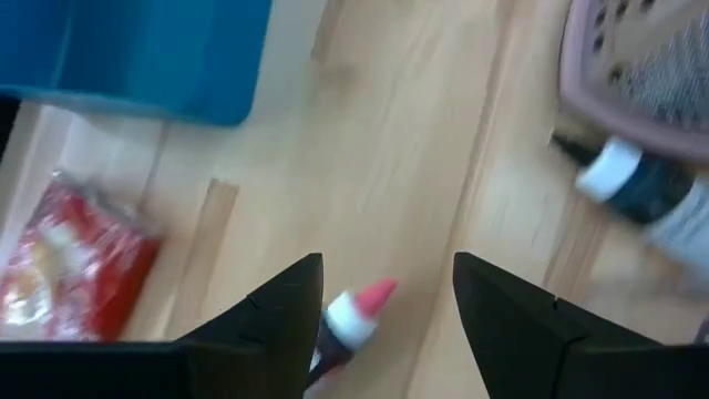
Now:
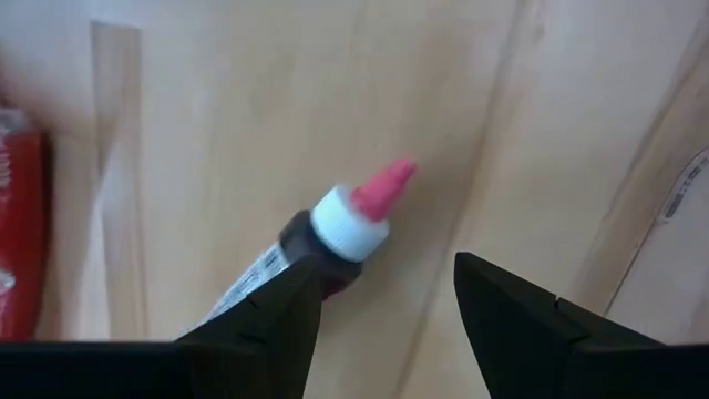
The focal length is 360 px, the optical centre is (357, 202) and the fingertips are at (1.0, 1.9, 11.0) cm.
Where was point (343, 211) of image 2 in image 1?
[349, 307]
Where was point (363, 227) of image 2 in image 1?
[360, 321]
